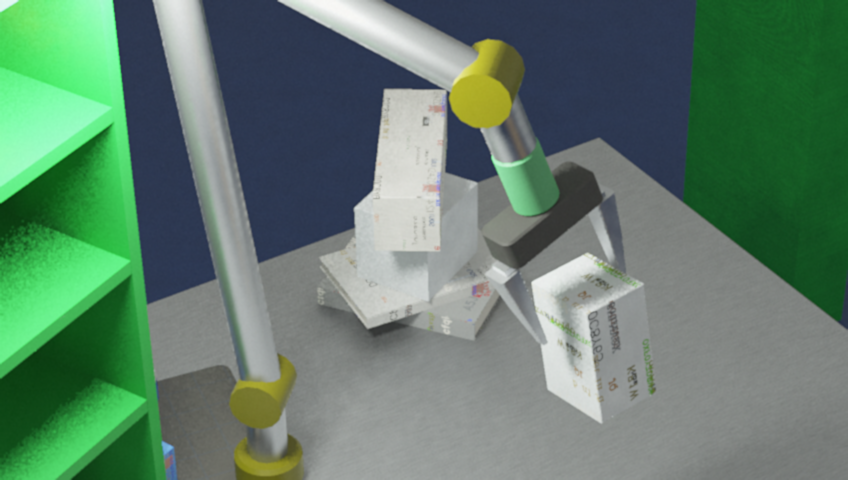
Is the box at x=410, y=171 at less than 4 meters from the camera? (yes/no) yes
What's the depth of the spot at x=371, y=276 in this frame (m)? 2.33
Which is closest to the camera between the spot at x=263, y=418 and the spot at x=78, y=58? spot at x=78, y=58
